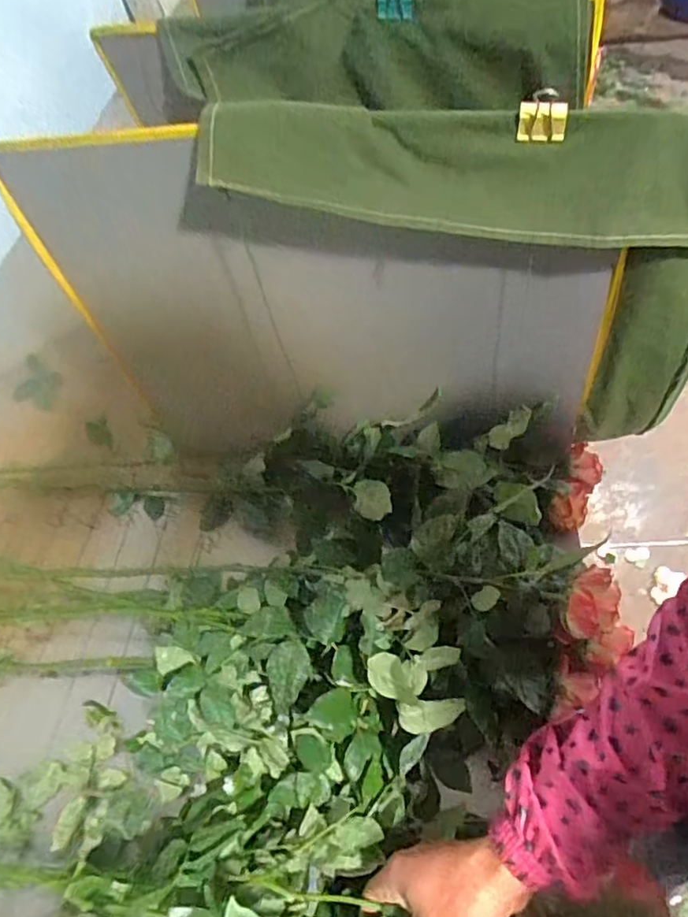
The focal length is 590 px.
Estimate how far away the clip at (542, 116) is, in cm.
40.6
